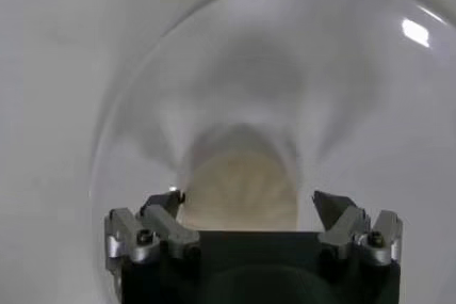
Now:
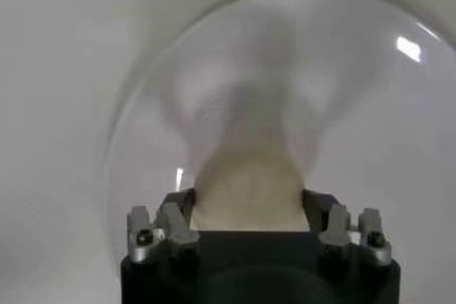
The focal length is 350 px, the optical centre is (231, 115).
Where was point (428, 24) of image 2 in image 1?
[428, 5]
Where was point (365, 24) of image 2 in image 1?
[362, 10]
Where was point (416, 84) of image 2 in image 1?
[422, 71]
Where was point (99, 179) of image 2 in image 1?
[85, 209]
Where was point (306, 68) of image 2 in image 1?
[302, 65]
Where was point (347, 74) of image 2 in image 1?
[347, 67]
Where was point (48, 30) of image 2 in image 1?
[14, 49]
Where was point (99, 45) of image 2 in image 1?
[72, 61]
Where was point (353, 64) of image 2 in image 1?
[352, 56]
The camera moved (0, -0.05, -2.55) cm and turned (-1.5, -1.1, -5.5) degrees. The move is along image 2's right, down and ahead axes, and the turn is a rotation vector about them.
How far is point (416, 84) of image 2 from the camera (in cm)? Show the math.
Same point in image 1: (422, 71)
Lens distortion: small
Corrected for the turn = (422, 71) rotated by (1.5, 1.1, 5.5) degrees = (435, 80)
Parallax in x = 435 − 416 = 19 px
Pixels from centre = 435 − 231 = 204 px
Depth = (focal length × move right − pixels from centre × move ahead) ÷ parallax = (350 × 0 − 204 × (-2.55)) ÷ 19 = (0 − (-520.2)) ÷ 19 = 520.2 ÷ 19 = 27.4 cm
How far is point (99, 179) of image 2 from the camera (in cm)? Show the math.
Same point in image 1: (85, 209)
Lens distortion: small
Corrected for the turn = (85, 209) rotated by (1.5, 1.1, 5.5) degrees = (86, 185)
Parallax in x = 86 − 99 = -13 px
Pixels from centre = 86 − 231 = -145 px
Depth = (focal length × move right − pixels from centre × move ahead) ÷ parallax = (350 × 0 − (-145) × (-2.55)) ÷ (-13) = (0 − 369.75) ÷ (-13) = -369.75 ÷ (-13) = 28.4 cm
